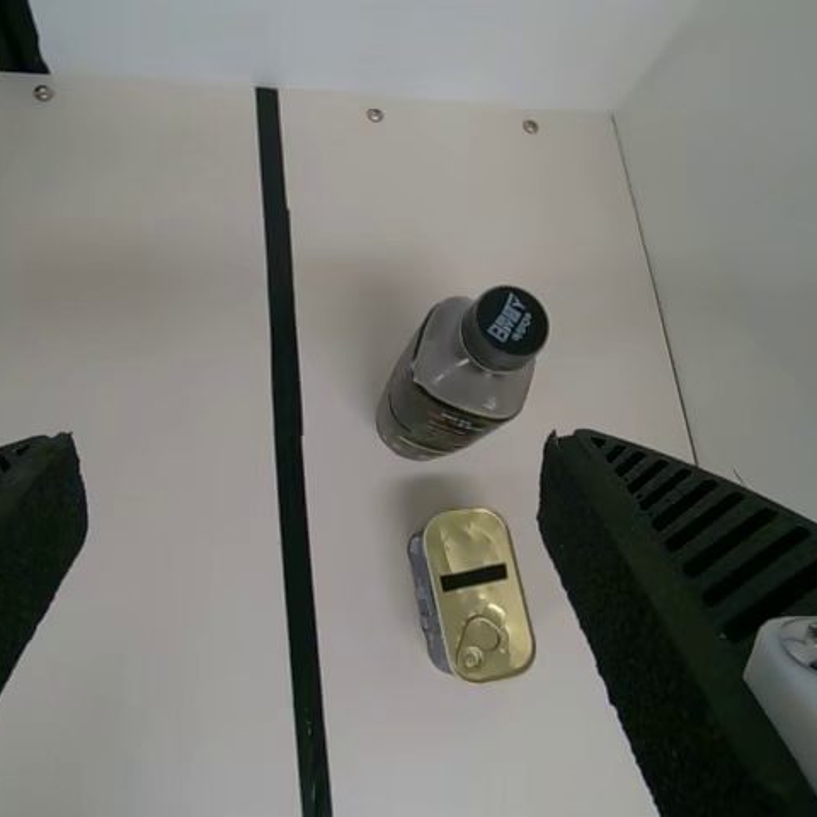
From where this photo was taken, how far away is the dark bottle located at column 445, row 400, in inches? 14.0 inches
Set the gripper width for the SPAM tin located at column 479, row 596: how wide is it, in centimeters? 6.5 centimeters
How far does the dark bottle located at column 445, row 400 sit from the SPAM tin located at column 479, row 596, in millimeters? 128 millimeters
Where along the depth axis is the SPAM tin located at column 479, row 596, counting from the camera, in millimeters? 400 millimeters
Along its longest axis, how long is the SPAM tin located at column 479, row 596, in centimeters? 10.0 centimeters
